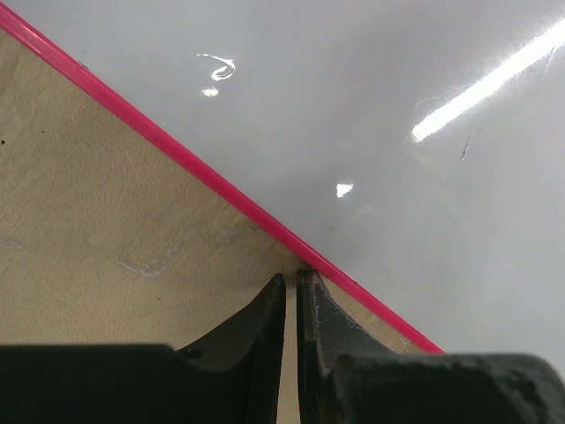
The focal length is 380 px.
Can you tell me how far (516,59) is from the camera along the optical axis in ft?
0.359

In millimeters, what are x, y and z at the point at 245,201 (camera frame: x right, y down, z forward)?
(-12, -3, 132)

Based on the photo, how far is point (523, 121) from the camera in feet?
0.387

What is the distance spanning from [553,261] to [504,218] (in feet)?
0.107

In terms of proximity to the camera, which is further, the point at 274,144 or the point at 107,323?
the point at 107,323

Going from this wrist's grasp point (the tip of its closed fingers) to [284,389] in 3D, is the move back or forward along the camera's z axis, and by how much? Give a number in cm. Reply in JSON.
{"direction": "forward", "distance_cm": 2.8}

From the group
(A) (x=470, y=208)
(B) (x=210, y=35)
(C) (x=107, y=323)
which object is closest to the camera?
(B) (x=210, y=35)

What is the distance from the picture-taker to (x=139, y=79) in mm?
115

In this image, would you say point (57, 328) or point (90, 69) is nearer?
point (90, 69)

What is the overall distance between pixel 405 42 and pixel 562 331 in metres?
0.149

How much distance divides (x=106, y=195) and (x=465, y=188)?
0.405 feet

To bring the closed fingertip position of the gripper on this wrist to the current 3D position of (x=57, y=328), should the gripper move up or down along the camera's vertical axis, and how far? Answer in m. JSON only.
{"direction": "down", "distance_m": 0.021}

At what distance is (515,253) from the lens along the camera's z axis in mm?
141

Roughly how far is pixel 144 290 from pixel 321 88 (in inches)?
3.90

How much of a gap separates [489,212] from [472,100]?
4.3cm

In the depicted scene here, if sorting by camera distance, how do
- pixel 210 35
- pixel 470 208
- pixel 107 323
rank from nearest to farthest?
pixel 210 35, pixel 470 208, pixel 107 323

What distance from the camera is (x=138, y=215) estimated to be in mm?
135

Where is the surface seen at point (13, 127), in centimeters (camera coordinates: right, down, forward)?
(-8.1, -2.5, 12.2)

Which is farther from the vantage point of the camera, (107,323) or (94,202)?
(107,323)

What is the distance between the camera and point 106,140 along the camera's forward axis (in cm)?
12.3

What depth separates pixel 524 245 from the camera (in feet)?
0.456

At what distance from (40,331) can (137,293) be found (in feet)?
0.145

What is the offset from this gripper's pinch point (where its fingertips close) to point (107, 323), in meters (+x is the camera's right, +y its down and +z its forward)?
(-0.075, 0.019, 0.008)

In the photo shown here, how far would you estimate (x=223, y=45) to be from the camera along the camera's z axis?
0.110 meters

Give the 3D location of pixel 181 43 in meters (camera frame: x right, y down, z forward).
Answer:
(-0.028, -0.048, 0.110)

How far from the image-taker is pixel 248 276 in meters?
0.146

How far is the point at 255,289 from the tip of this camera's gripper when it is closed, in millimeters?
17
